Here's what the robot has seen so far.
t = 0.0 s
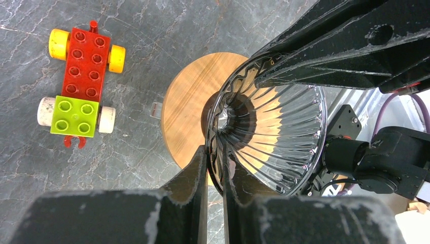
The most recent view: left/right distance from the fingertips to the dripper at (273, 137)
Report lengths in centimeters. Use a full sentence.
The left-right offset of the dripper at (273, 137) with respect to the end effector is 5.2 centimeters right.
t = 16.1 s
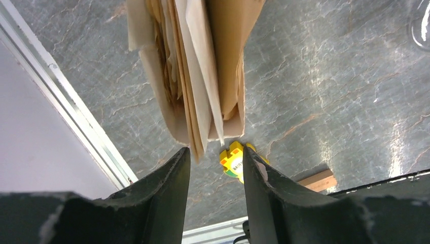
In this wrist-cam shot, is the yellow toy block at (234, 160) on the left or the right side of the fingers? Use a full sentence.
Horizontally, the yellow toy block at (234, 160) is offset from the gripper to the right.
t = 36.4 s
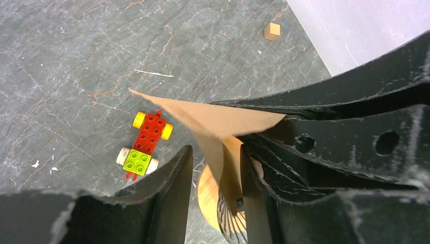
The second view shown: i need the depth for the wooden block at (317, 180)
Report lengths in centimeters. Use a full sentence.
The estimated depth of the wooden block at (317, 180) from the camera is 35.0 centimeters.
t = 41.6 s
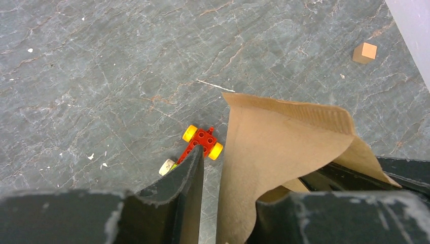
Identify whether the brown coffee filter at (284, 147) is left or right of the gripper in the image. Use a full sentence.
Compared with the jaws, the brown coffee filter at (284, 147) is off to the right.
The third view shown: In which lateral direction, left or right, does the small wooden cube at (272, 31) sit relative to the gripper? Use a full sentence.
The small wooden cube at (272, 31) is positioned to the gripper's right.
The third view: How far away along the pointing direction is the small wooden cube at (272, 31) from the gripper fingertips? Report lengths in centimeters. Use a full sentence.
The fingertips would come level with the small wooden cube at (272, 31) after a forward move of 37.0 centimeters.
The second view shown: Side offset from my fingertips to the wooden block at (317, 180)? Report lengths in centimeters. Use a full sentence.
The TCP must translate sideways to align with the wooden block at (317, 180), by 16.1 centimeters right.
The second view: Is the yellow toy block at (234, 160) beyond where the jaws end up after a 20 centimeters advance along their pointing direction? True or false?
False.
